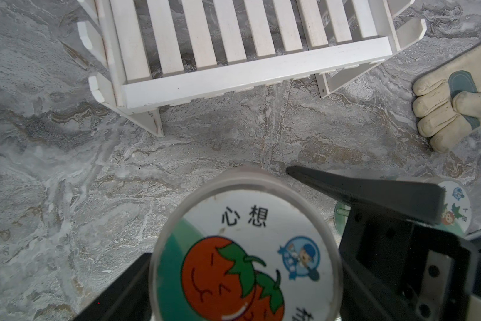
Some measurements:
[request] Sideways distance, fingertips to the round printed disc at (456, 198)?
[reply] Right 0.297 meters.
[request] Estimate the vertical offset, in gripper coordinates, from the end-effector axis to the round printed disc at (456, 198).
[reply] Down 0.091 meters.
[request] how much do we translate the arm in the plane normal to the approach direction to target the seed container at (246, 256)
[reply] Right 0.000 meters and up 0.016 meters.
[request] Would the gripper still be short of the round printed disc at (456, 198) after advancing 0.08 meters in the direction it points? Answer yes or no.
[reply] Yes.
